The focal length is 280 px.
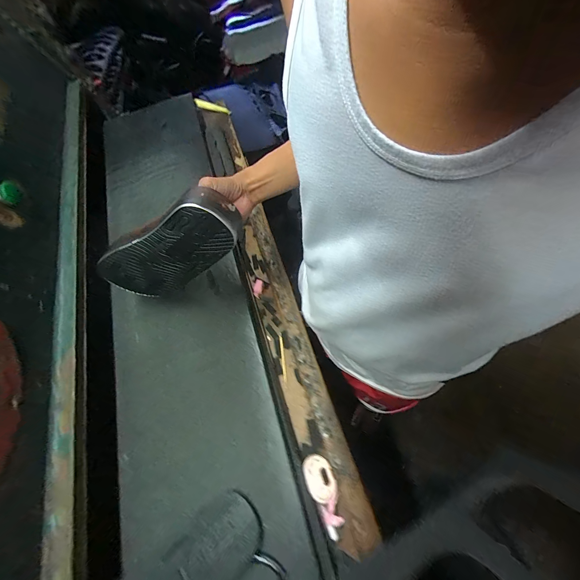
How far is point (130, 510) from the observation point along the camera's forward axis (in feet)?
1.31

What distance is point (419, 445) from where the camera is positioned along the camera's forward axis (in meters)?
1.16

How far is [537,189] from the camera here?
0.14m

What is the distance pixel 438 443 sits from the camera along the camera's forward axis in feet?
3.75

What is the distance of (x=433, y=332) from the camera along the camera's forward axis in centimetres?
25.6

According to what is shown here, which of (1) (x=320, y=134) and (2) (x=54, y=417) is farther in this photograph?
(2) (x=54, y=417)

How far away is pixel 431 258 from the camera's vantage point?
20.3cm

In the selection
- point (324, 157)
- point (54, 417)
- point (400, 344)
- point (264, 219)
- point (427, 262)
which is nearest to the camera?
point (427, 262)

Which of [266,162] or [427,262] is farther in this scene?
[266,162]

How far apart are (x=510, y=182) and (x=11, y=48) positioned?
81.6cm

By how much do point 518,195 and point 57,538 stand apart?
542 millimetres

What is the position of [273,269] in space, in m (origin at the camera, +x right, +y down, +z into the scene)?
(-0.035, -0.041, 0.572)

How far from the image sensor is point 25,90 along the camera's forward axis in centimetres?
51.8

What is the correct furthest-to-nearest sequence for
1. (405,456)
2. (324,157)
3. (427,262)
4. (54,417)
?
(405,456) → (54,417) → (324,157) → (427,262)

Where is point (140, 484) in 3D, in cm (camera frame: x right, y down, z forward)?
(-22.0, 28.7, 41.4)

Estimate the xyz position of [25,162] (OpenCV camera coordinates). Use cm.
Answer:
(-45.7, -22.0, 48.3)

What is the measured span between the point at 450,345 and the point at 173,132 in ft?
2.67

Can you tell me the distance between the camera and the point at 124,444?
438 millimetres

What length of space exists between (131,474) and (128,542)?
0.08m

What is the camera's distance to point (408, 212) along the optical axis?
7.77 inches

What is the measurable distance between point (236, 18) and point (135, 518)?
103.19 inches

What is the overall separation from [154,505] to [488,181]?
1.749ft

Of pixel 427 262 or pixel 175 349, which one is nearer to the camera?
pixel 427 262
